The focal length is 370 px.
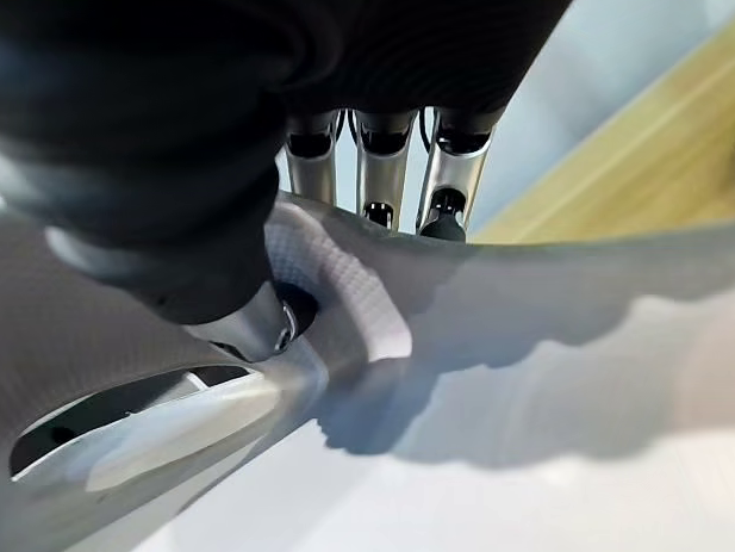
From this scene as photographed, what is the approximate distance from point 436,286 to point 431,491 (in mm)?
56

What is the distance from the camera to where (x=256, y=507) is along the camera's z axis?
0.100 meters

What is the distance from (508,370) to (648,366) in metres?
0.048

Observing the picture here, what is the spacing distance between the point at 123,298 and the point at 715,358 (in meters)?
0.180

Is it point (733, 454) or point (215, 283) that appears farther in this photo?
point (733, 454)

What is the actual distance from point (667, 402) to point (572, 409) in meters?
0.031

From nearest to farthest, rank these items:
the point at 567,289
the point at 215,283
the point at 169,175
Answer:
the point at 169,175 → the point at 215,283 → the point at 567,289

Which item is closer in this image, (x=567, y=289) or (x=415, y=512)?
(x=415, y=512)

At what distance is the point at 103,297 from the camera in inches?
3.49

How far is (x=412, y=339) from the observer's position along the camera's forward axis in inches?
4.60

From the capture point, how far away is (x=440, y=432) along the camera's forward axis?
106 mm

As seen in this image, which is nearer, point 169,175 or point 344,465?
point 169,175

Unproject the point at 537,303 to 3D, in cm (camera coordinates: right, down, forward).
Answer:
(5.3, 0.9, 11.9)

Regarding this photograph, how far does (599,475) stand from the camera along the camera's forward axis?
9.8cm

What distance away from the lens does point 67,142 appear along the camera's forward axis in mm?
41

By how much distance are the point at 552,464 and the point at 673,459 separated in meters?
0.033

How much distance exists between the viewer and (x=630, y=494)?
9.5cm

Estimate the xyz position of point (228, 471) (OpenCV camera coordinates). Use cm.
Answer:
(-4.2, 5.9, 11.0)

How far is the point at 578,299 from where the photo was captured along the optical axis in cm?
12.4

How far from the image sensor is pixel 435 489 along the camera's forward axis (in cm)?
9.7

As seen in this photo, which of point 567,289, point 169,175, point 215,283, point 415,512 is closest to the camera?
point 169,175

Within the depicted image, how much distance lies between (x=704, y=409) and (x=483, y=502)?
7.5cm

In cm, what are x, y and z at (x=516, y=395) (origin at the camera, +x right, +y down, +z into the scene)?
(4.4, 3.5, 11.2)
